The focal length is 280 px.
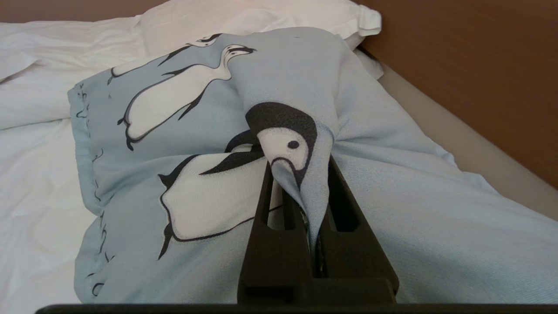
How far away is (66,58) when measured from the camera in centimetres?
101.0

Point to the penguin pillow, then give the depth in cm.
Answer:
(392, 217), 12.1 cm

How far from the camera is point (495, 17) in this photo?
1.985 ft

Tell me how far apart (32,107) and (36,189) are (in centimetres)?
33.0

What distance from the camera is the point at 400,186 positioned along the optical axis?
0.132m

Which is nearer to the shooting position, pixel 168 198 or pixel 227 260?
pixel 227 260

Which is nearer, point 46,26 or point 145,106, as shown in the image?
point 145,106

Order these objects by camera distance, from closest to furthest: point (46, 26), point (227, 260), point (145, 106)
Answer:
point (227, 260), point (145, 106), point (46, 26)

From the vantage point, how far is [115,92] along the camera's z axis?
0.244 metres

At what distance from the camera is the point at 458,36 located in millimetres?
688

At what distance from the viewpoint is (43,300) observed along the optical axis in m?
0.490

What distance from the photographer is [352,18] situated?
2.963ft

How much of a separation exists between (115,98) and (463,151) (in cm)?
79.9

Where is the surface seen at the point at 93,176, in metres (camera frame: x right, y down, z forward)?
(-0.142, 0.013, 0.214)

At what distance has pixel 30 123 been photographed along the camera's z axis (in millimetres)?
869

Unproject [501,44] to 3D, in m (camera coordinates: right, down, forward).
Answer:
(0.480, -0.249, 0.595)

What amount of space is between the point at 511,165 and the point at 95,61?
1294 millimetres

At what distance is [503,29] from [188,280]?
0.779 metres
